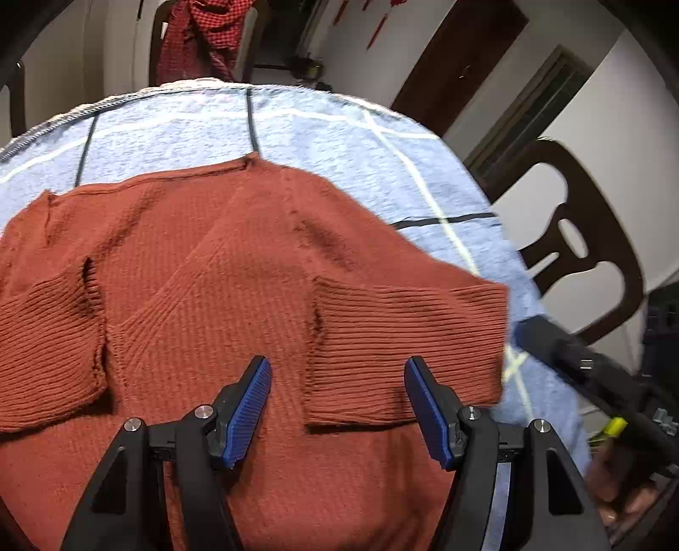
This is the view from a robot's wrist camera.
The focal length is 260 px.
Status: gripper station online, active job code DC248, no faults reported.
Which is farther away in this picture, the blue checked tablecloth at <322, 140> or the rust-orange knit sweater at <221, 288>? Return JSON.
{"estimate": "blue checked tablecloth"}

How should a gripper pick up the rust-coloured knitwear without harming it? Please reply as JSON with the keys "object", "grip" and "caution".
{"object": "rust-coloured knitwear", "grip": "pinch a fold of fabric gently", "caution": "avoid snagging or stretching the knit"}

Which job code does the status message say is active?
The active job code is DC248.

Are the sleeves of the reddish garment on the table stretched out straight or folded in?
Folded in

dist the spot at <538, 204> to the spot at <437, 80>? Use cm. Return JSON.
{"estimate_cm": 216}

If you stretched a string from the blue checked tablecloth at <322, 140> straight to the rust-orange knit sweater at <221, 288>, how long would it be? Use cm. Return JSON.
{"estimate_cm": 18}

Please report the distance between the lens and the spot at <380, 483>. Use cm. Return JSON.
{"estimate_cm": 10}

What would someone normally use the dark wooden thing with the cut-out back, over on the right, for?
Sitting on

